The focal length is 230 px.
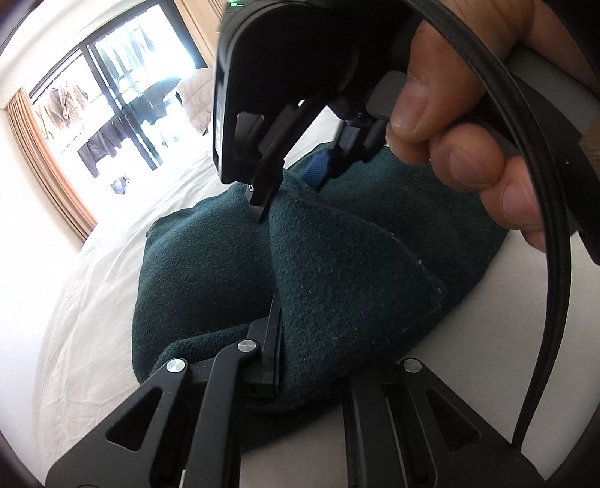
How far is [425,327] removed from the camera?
0.373 ft

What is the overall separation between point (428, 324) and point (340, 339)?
0.227 ft

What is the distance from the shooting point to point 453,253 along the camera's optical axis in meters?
0.129

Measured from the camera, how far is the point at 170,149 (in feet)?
9.179

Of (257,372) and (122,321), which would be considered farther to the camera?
(122,321)

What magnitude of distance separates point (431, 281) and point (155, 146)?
3571 millimetres

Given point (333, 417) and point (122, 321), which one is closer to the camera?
point (333, 417)

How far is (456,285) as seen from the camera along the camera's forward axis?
0.118 m

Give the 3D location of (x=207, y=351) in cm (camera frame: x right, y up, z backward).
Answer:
(-4.5, -5.5, -10.6)

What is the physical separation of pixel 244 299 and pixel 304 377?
0.225 ft

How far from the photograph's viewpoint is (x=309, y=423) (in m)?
0.104

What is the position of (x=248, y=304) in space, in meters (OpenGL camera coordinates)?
(-0.028, -0.035, -0.133)

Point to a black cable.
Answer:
(554, 262)

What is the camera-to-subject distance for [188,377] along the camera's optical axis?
6.6 centimetres

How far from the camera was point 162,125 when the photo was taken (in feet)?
8.362

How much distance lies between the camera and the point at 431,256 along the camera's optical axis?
0.429ft

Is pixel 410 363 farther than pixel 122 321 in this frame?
No

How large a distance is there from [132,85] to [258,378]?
3.530 meters
